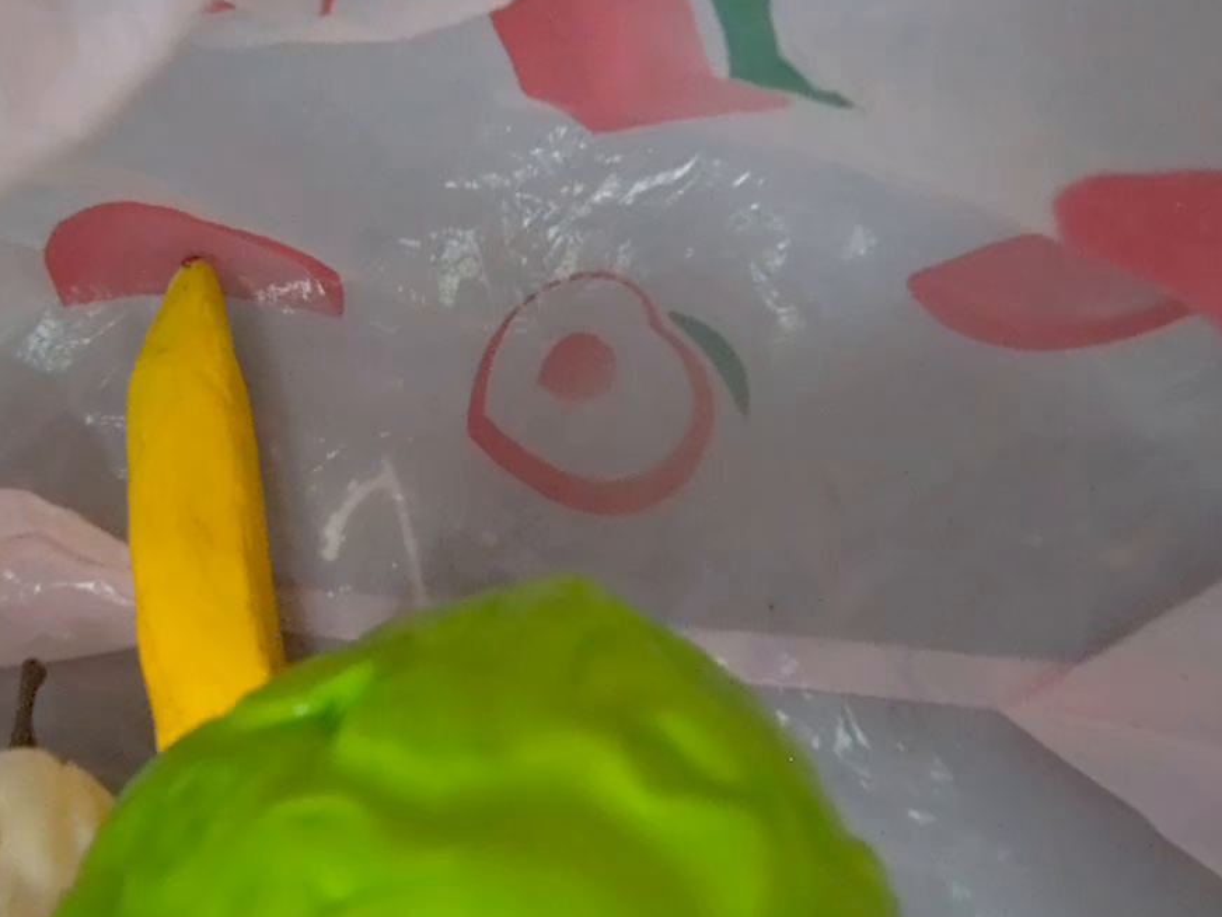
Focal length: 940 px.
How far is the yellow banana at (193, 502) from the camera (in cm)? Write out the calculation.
Physical size: about 2.5 cm
Edge pixels: (130, 511), (263, 494)
Apparent size = sqrt((263 - 130)^2 + (511 - 494)^2) = 134 px
Distance = focal length * physical size / apparent size = 940 * 2.5 / 134 = 17.5 cm
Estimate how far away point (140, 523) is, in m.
0.181
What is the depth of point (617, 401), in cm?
20.0
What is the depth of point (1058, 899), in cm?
18.5
